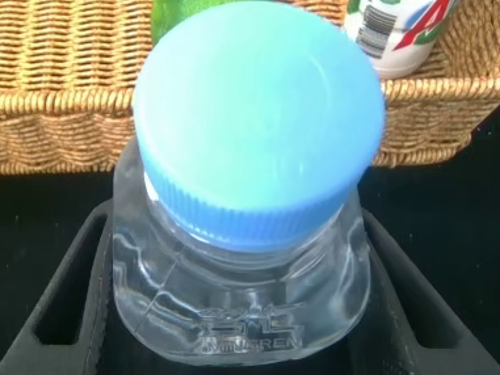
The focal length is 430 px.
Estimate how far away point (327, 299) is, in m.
0.096
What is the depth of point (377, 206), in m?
0.216
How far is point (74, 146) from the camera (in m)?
0.206
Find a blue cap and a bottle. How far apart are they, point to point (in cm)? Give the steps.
Blue cap: at (260, 101), depth: about 6.9 cm
Bottle: at (243, 261), depth: about 8.5 cm
Offset across the image: about 2.7 cm
Depth offset = 8.5 - 6.9 = 1.6 cm
Distance = sqrt(offset across the image^2 + depth offset^2) = sqrt(2.7^2 + 1.6^2) = 3.1 cm
